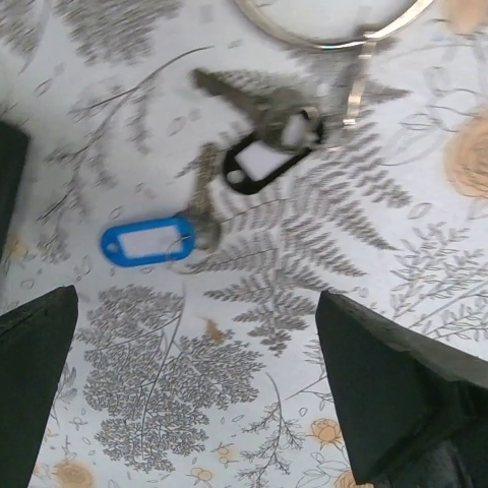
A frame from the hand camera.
**Question:** How wide should I open the fingers to get around the blue-tagged key @ (145, 243) (centimetres)? Just the number.
**Answer:** 2.2

**Question:** What depth would a depth sensor at the camera report for the floral cloth @ (453, 221) (centimetres)? Just the number.
**Answer:** 18.5

**Question:** Tell me how far into the scene the blue-tagged key @ (145, 243) sits, measured from the camera. I need it in centimetres. Just the number.
**Answer:** 21.0

**Question:** If you measured straight from the floral cloth @ (453, 221) to the blue-tagged key @ (145, 243) with a ruler, what would you get (centimetres)? Just the number.
**Answer:** 13.7

